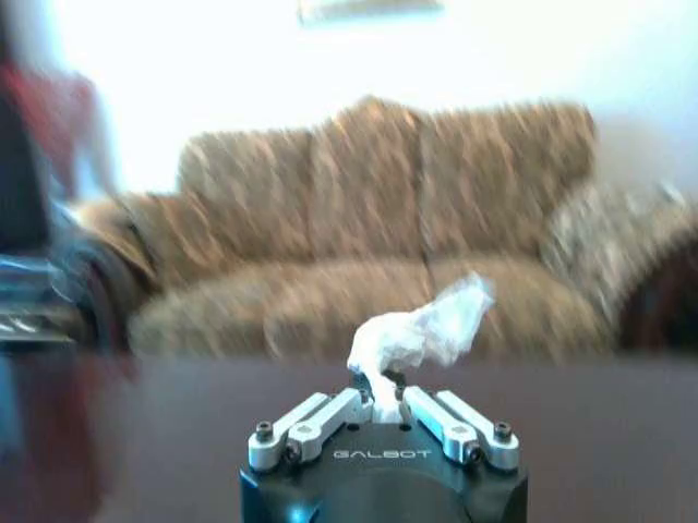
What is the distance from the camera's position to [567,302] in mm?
1134

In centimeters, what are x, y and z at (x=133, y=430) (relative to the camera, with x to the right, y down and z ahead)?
(-40.6, 22.9, 65.8)

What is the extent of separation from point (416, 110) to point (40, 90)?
2146mm

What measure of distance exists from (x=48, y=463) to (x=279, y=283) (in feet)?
3.115

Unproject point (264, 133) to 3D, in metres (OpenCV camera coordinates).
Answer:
(-0.445, -0.514, 1.816)

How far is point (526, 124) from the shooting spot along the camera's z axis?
1.591 meters

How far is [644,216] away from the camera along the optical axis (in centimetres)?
108.8

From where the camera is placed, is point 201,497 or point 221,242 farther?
point 221,242

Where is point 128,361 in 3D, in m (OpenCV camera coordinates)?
(-0.567, 0.179, 0.897)

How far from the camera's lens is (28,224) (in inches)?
89.26

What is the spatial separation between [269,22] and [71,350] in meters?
1.574

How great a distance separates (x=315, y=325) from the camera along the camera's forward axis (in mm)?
1182

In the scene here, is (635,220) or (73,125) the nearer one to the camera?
(635,220)

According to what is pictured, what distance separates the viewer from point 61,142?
2102 mm

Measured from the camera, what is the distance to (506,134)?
5.256 feet

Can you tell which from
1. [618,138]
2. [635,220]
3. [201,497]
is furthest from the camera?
[618,138]

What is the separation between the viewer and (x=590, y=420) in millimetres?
595

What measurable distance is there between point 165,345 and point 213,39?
141.5 centimetres

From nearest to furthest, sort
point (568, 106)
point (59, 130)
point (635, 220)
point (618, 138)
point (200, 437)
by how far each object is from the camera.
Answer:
point (200, 437)
point (635, 220)
point (568, 106)
point (618, 138)
point (59, 130)

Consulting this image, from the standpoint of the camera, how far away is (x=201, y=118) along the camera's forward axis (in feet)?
6.956

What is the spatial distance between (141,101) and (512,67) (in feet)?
7.034

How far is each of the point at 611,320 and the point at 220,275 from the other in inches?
58.30

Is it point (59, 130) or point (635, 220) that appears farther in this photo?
point (59, 130)
